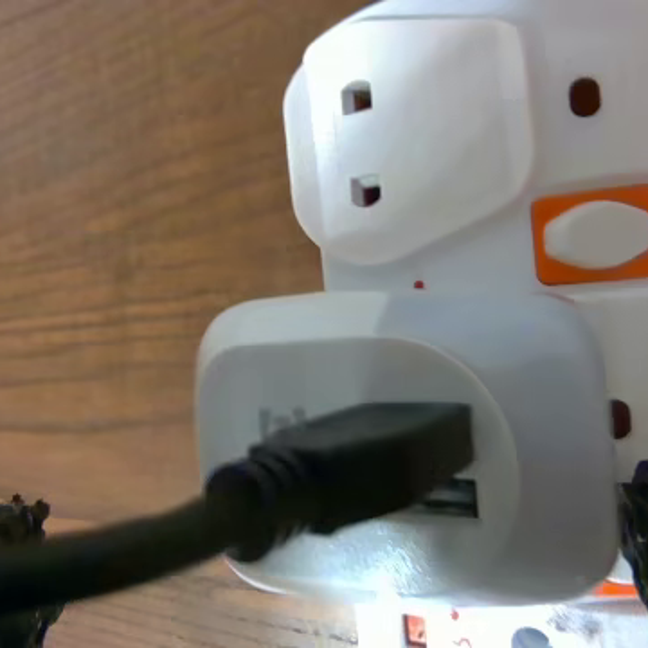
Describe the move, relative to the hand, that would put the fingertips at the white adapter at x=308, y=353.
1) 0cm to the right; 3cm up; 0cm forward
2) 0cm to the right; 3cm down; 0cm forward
1)
